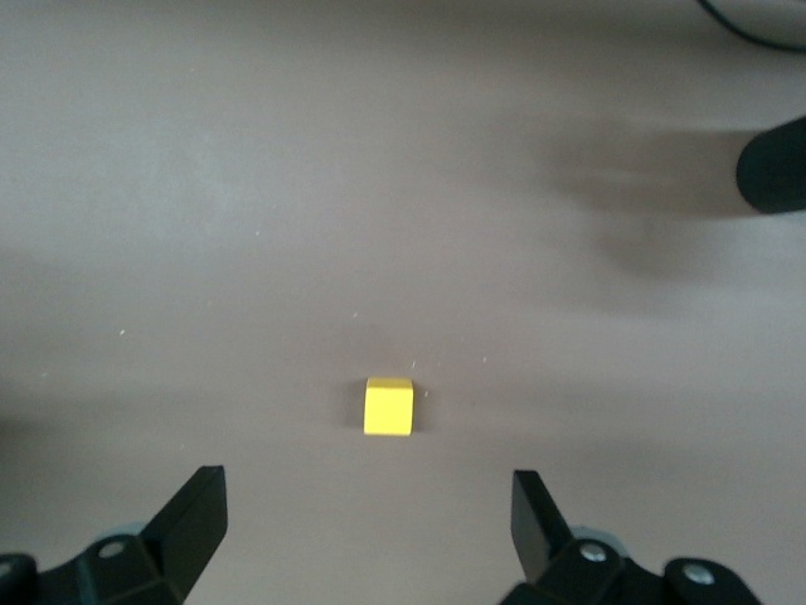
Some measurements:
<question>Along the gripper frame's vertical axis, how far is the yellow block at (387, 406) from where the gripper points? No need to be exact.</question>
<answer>down by 9 cm</answer>
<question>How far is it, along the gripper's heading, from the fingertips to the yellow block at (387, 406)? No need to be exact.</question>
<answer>34 cm</answer>
